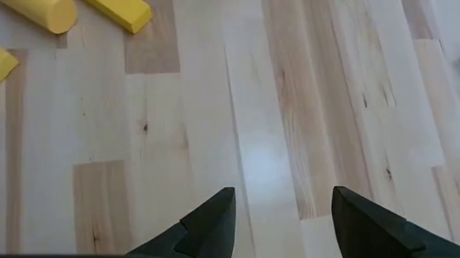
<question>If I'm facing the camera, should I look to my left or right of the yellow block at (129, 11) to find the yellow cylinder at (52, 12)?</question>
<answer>right</answer>
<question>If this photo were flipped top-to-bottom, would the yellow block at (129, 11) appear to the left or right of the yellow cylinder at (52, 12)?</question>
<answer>right</answer>
